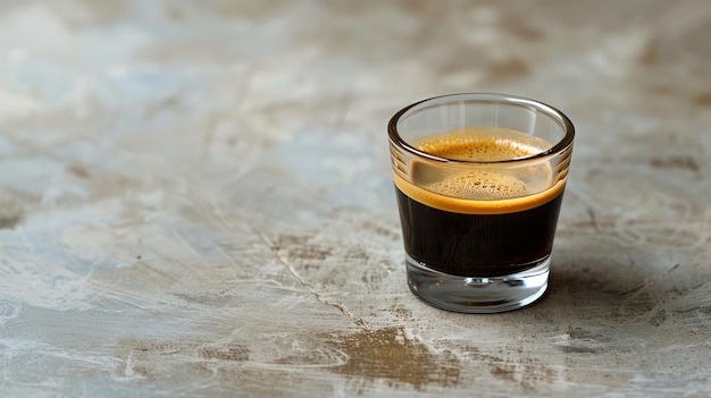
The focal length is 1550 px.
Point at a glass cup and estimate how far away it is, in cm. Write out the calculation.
Position in the image: (478, 197)
Endpoints: (476, 311), (481, 93)
Size in the image = √((481 − 476)² + (311 − 93)²) = 218 px
Physical size ≈ 7.4 cm
Depth = focal length × physical size ÷ size in the image = 1550 × 7.4 ÷ 218 = 52.6 cm
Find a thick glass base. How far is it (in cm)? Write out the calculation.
Position in the image: (477, 288)
Endpoints: (408, 285), (544, 289)
Size in the image = √((544 − 408)² + (289 − 285)²) = 136 px
Physical size ≈ 4.7 cm
Depth = focal length × physical size ÷ size in the image = 1550 × 4.7 ÷ 136 = 53.6 cm
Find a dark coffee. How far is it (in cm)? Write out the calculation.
Position in the image: (478, 206)
Endpoints: (399, 208), (560, 204)
Size in the image = √((560 − 399)² + (208 − 204)²) = 161 px
Physical size ≈ 5.4 cm
Depth = focal length × physical size ÷ size in the image = 1550 × 5.4 ÷ 161 = 52.0 cm
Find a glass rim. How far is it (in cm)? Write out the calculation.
Position in the image: (485, 100)
Endpoints: (387, 125), (574, 127)
Size in the image = √((574 − 387)² + (127 − 125)²) = 187 px
Physical size ≈ 6.3 cm
Depth = focal length × physical size ÷ size in the image = 1550 × 6.3 ÷ 187 = 52.2 cm
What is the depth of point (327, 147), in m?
0.69
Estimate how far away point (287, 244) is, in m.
0.59
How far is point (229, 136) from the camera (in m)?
0.70
